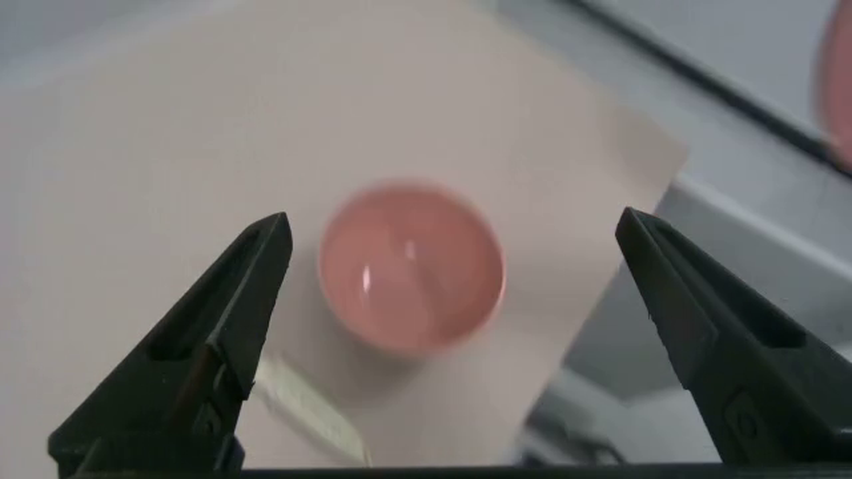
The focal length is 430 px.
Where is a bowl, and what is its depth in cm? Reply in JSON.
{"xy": [410, 270], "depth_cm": 40.7}
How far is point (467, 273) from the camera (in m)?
0.385
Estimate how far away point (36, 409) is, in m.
0.308
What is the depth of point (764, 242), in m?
0.584
